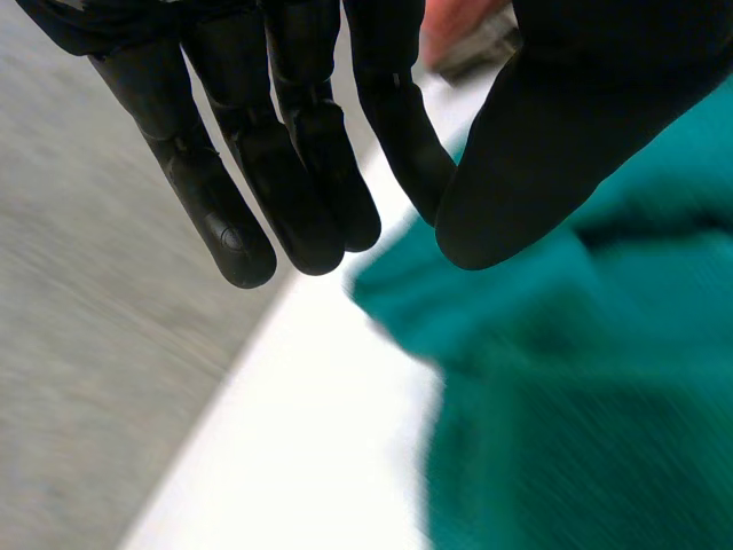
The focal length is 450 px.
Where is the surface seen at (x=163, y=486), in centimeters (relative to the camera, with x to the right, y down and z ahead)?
(-25.8, 26.2, 56.2)

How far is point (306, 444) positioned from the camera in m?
0.355

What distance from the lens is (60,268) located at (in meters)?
0.542

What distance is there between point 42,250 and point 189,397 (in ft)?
0.835

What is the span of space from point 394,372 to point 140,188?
471mm

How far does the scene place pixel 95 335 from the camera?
21.79 inches

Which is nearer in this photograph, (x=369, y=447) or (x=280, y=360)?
(x=369, y=447)

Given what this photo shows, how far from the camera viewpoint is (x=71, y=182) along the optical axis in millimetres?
561

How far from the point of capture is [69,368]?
1.752 ft

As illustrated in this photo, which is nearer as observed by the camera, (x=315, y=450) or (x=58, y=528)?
(x=315, y=450)

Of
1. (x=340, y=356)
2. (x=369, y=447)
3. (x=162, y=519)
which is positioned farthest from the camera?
(x=162, y=519)

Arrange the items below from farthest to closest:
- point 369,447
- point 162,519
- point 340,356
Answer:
point 162,519 → point 340,356 → point 369,447

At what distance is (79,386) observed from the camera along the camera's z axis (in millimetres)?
537

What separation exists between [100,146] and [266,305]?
1.008 ft

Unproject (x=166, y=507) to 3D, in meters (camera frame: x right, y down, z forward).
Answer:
(-0.229, 0.260, 0.508)

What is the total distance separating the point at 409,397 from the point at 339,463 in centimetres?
6.8

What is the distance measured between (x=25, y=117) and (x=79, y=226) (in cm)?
14.3

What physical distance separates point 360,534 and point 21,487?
461mm

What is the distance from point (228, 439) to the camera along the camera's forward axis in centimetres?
49.0

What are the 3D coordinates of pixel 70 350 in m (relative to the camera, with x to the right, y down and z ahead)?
(-0.358, 0.086, 0.537)

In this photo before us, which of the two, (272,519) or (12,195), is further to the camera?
(12,195)

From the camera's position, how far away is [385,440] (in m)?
0.285

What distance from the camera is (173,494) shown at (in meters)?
0.515
